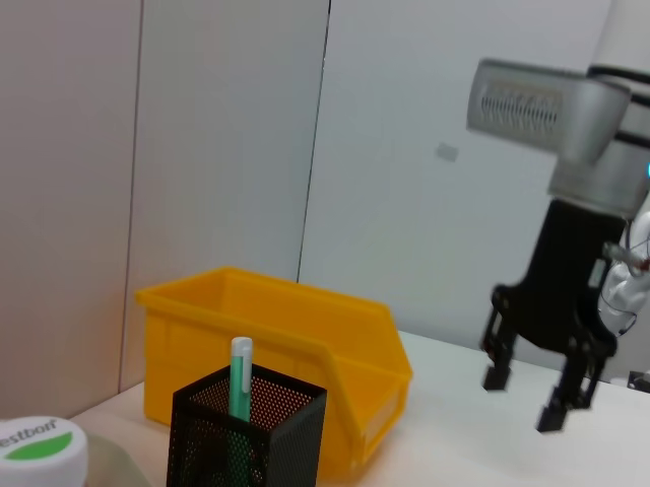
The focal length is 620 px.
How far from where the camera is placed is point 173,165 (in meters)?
0.613

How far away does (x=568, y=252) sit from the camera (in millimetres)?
406

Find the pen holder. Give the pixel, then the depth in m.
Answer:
[249, 431], 0.355 m

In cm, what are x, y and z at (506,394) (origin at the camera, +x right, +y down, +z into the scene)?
(21.7, 17.2, 72.1)

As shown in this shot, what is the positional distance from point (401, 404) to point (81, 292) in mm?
301

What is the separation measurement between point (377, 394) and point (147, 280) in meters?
0.249

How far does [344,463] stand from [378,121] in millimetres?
553

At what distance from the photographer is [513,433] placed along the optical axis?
624 mm

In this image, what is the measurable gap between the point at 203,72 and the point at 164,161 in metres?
0.106

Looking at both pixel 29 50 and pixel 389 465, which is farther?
pixel 389 465

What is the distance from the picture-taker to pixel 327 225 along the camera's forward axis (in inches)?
37.48

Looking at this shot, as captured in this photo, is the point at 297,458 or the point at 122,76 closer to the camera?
the point at 297,458

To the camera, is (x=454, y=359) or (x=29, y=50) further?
(x=454, y=359)

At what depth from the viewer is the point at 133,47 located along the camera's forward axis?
1.733 feet

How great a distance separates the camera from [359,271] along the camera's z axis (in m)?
0.946

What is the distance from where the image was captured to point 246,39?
0.695 m

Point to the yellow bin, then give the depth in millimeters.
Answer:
(275, 346), 483 millimeters

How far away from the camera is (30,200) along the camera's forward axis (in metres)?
0.462

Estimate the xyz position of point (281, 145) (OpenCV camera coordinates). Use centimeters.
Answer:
(-4.9, -13.6, 83.3)
